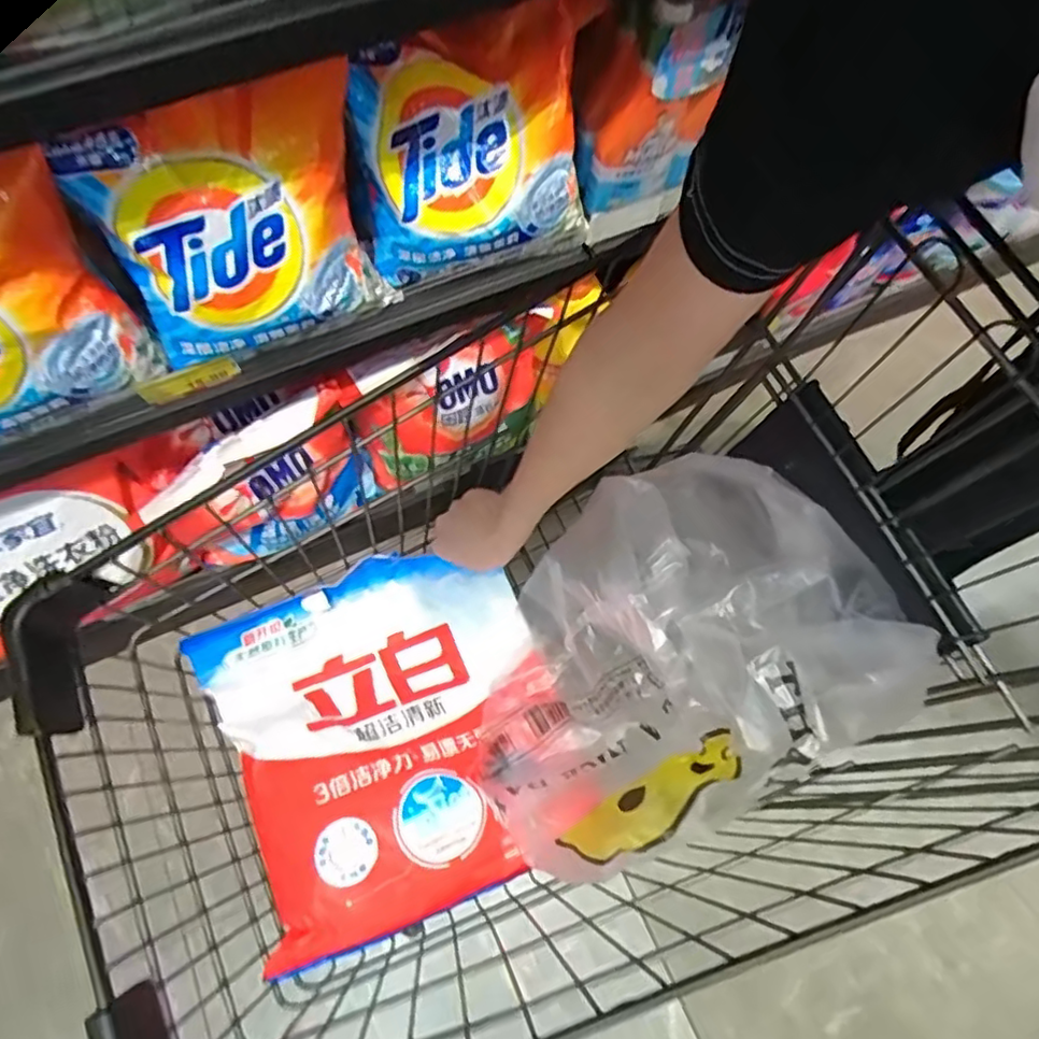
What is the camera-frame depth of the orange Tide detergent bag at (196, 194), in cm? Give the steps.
Edge pixels: (45, 156), (347, 64)
True size parallel to the image plane ~ 25.8 cm
Size in the image = sqrt((347 - 45)**2 + (156 - 64)**2) = 316 px
Focal length ~ 670 px
Depth = focal length * true size / size in the image = 670 * 25.8 / 316 = 54.7 cm
